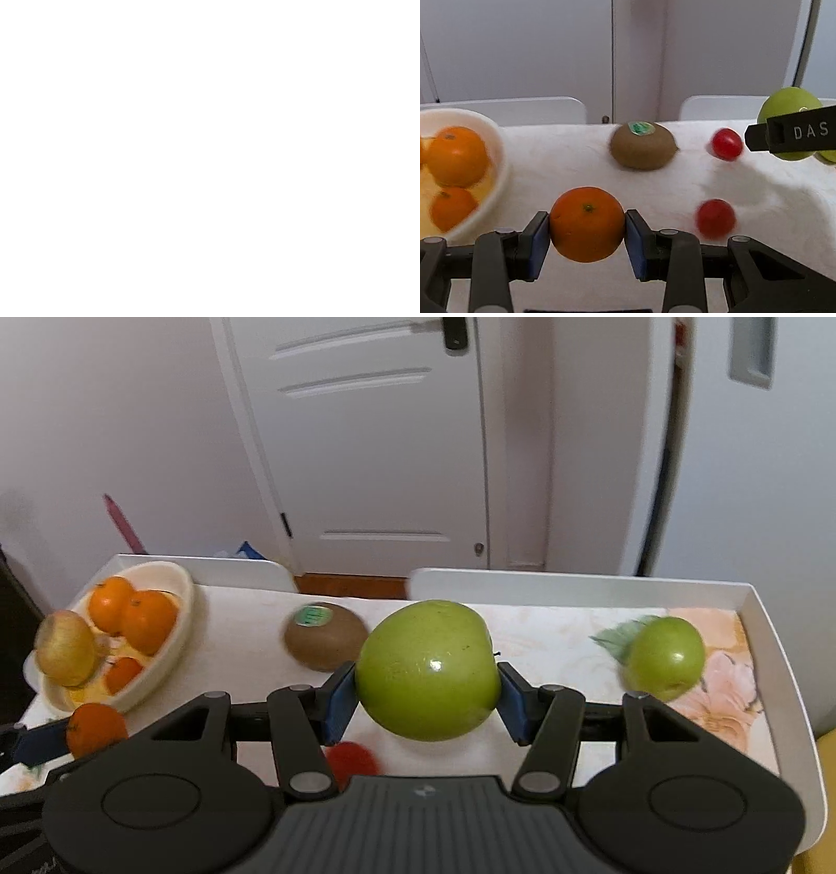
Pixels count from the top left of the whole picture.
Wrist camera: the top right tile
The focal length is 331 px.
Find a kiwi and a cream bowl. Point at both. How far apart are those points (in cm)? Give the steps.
Kiwi: at (643, 145), depth ~ 28.5 cm
Cream bowl: at (500, 147), depth ~ 28.4 cm
Offset in the image plane ~ 12.5 cm
Depth offset = 28.5 - 28.4 = 0.1 cm
Straight-line distance = sqrt(offset in the image plane**2 + depth offset**2) = sqrt(12.5**2 + 0.1**2) = 12.5 cm
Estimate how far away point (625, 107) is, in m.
1.342
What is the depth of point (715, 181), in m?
0.286
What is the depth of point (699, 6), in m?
0.727
